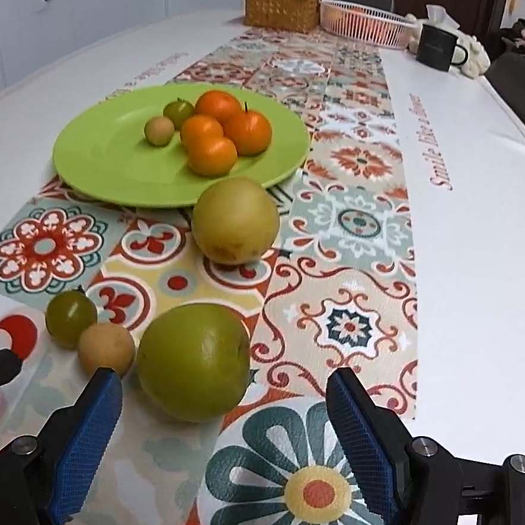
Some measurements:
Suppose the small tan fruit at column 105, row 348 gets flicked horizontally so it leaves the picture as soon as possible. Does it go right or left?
Left
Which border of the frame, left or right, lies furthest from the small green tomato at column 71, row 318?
Right
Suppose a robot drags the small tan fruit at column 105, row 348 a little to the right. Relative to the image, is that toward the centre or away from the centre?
Toward the centre
